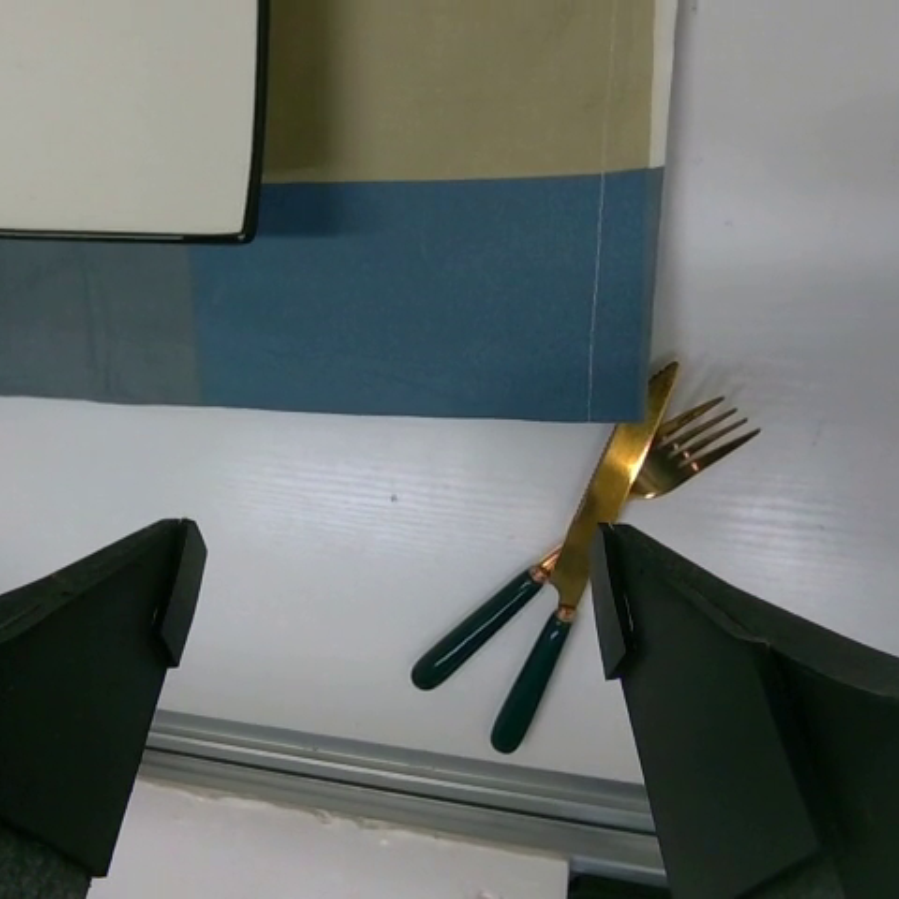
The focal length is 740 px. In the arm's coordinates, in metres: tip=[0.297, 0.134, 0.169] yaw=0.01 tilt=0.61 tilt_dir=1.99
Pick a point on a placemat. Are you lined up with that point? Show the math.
Placemat: pixel (424, 289)
Going straight down, the gripper lands at: (509, 383)
Offset right in the image ~ -0.035 m
Offset up in the image ~ 0.033 m
Image right, in the arm's axes = (cos(yaw), sin(yaw)) = (cos(0.01), sin(0.01)) = (1.000, 0.010)
Image up, in the arm's axes = (-sin(yaw), cos(yaw)) = (-0.010, 1.000)
Move = offset right * image right + offset up * image up = -0.035 * (1.000, 0.010) + 0.033 * (-0.010, 1.000) = (-0.035, 0.033) m
Target = tip + move = (0.297, 0.134) + (-0.035, 0.033) = (0.262, 0.167) m
Distance to move = sqrt((-0.035)**2 + 0.033**2) = 0.048 m
Lined up (within 0.02 m)? 0.048 >= 0.02, so no
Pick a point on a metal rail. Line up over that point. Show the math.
Metal rail: pixel (405, 772)
Going straight down, the gripper lands at: (509, 383)
Offset right in the image ~ -0.048 m
Offset up in the image ~ -0.212 m
Image right, in the arm's axes = (cos(yaw), sin(yaw)) = (cos(0.01), sin(0.01)) = (1.000, 0.010)
Image up, in the arm's axes = (-sin(yaw), cos(yaw)) = (-0.010, 1.000)
Move = offset right * image right + offset up * image up = -0.048 * (1.000, 0.010) + (-0.212) * (-0.010, 1.000) = (-0.046, -0.212) m
Target = tip + move = (0.297, 0.134) + (-0.046, -0.212) = (0.251, -0.078) m
Distance to move = sqrt((-0.046)**2 + (-0.212)**2) = 0.217 m
Lined up before moving (within 0.02 m)? 0.217 >= 0.02, so no
